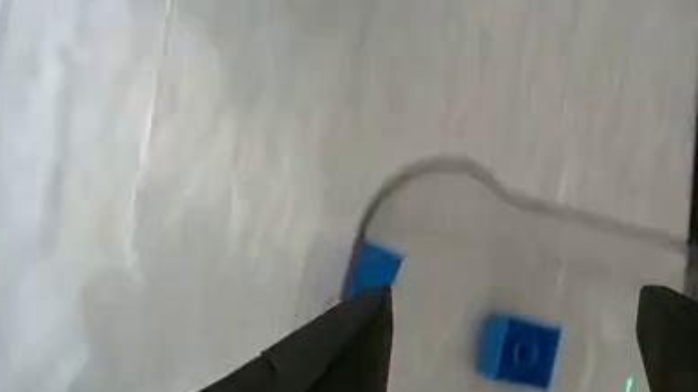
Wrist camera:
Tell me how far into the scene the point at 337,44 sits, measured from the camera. 28.6 centimeters
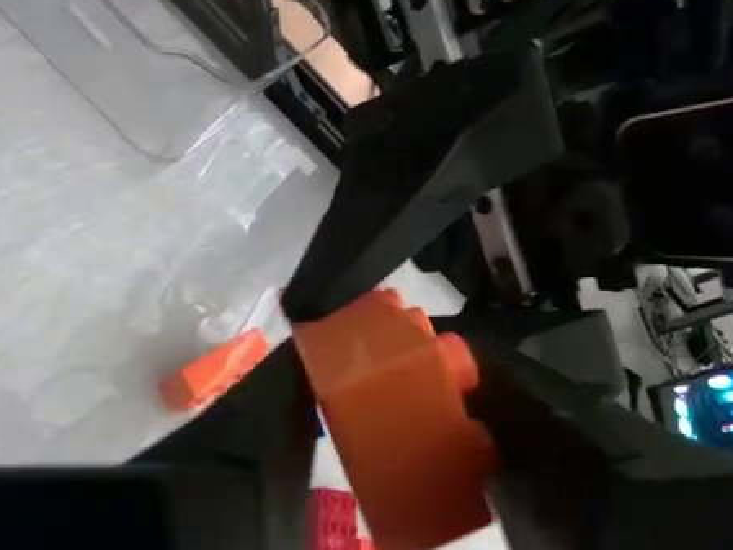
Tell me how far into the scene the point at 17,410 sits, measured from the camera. 26.1 centimeters
